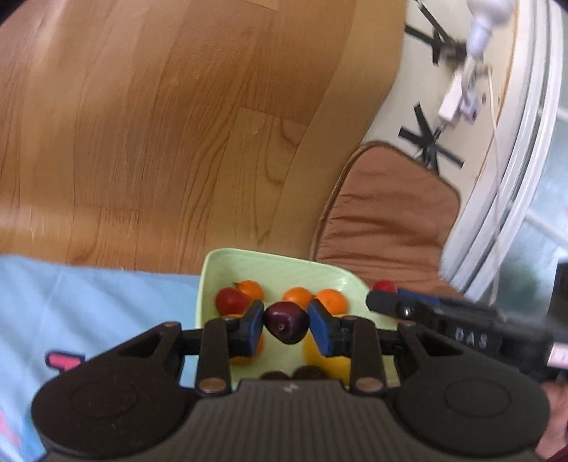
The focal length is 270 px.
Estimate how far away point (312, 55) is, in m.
0.25
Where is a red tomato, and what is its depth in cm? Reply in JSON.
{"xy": [230, 300], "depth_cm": 24.0}
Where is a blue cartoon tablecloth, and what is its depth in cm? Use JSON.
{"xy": [89, 294], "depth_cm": 20.0}
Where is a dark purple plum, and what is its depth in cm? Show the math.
Pixel: (286, 322)
Endpoints: (268, 307), (305, 335)
Apparent size = sqrt((305 - 268)**2 + (335 - 307)**2) = 46 px
Real size ~ 2.6 cm
Depth = focal length * real size / apparent size = 270 * 2.6 / 46 = 15.3 cm
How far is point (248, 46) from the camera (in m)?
0.22
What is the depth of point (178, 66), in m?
0.21
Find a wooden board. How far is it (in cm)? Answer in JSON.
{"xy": [160, 142], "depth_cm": 25.2}
